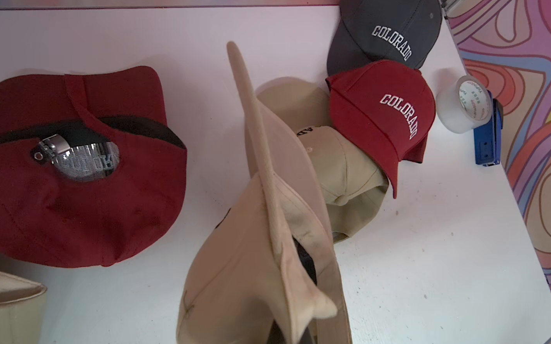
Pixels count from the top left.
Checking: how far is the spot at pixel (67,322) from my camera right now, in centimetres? The camera is 28.1 centimetres from the spot at pixel (67,322).
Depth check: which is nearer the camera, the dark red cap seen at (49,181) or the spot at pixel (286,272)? The spot at pixel (286,272) is in front.
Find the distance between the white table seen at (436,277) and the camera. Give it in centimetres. The depth is 43.1 centimetres.
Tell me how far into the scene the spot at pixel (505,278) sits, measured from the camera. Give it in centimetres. The depth is 47.8 centimetres.
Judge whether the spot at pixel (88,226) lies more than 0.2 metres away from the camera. yes
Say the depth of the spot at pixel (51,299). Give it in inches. Somewhere near 11.1 inches.
